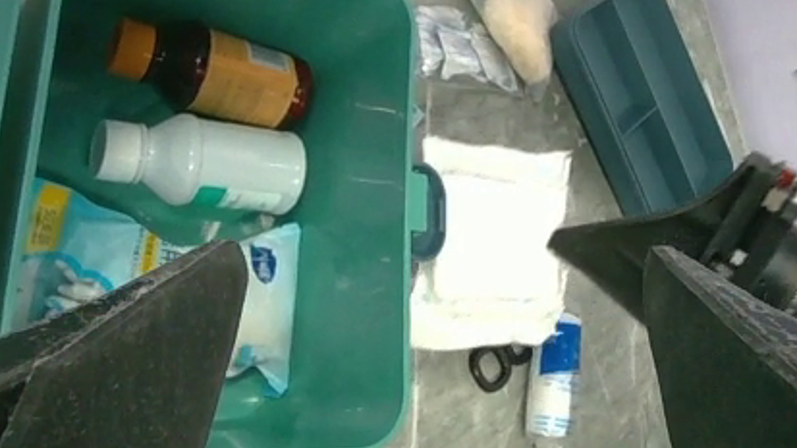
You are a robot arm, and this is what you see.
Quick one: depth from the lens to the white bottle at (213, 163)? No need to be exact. 37 cm.
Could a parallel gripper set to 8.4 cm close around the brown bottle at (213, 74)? Yes.
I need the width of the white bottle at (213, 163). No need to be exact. 4 cm.
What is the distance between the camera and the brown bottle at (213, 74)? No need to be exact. 38 cm.
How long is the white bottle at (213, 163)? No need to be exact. 10 cm.
